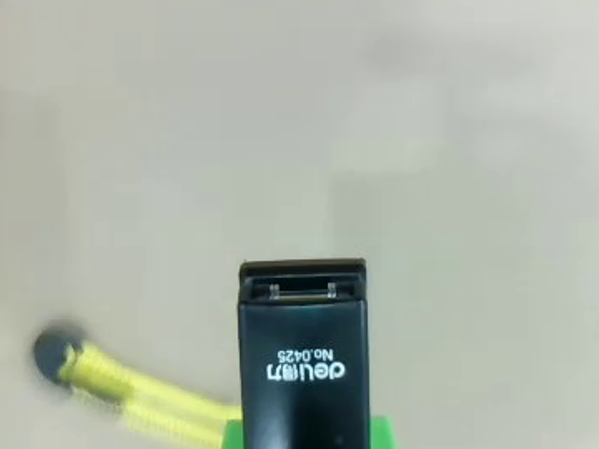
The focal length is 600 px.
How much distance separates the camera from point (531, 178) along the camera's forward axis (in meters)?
0.284

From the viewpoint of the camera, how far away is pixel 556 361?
0.307 m

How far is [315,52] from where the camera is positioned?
26.8 centimetres

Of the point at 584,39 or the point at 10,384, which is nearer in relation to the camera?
the point at 584,39

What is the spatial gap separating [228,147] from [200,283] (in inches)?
2.67

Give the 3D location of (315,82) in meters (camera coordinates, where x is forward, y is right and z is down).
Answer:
(0.271, 0.007, -0.065)

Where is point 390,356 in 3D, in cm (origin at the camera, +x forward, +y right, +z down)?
(30.2, 4.7, 6.8)

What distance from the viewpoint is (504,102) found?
0.905 ft

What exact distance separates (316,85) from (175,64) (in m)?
0.065

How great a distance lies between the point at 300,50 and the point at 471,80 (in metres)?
0.081

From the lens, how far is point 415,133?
10.94 inches

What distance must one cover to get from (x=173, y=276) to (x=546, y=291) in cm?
19.2

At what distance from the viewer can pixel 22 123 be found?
27.0 cm

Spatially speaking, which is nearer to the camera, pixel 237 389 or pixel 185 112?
pixel 185 112

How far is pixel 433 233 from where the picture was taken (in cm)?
28.9

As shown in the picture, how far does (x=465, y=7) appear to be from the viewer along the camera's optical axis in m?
0.266

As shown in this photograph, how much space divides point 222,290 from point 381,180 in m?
0.093

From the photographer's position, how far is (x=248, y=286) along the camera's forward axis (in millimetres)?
122

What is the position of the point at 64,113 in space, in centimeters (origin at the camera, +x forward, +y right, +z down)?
(27.0, -11.2, -5.4)
